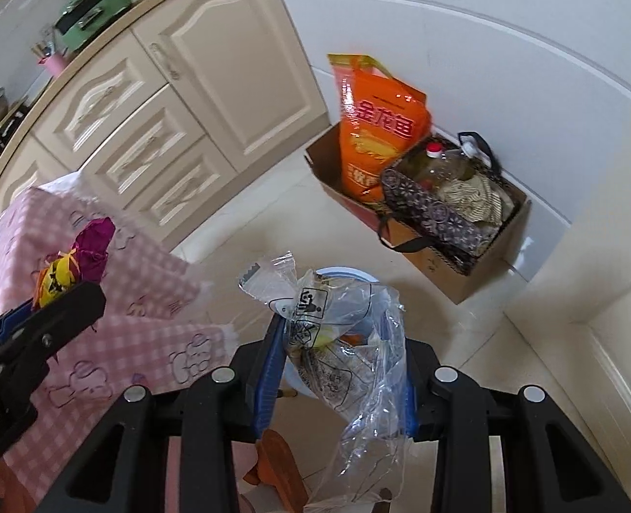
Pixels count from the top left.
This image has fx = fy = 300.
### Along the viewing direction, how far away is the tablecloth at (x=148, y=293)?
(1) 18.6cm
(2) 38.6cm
2

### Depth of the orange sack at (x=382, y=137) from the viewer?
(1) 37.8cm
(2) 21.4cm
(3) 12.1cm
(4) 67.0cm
4

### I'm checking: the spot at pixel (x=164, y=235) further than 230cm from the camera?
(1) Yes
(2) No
2

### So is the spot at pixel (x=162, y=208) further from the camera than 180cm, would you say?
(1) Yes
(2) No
2

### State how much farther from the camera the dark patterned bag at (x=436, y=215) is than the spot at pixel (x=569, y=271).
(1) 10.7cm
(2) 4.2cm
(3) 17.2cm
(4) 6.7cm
3

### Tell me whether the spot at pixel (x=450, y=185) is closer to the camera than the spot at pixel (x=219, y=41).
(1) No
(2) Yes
2

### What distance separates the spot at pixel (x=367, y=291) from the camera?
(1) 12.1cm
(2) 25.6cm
1

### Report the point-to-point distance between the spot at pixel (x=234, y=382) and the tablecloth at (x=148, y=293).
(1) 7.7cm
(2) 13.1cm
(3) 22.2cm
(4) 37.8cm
4

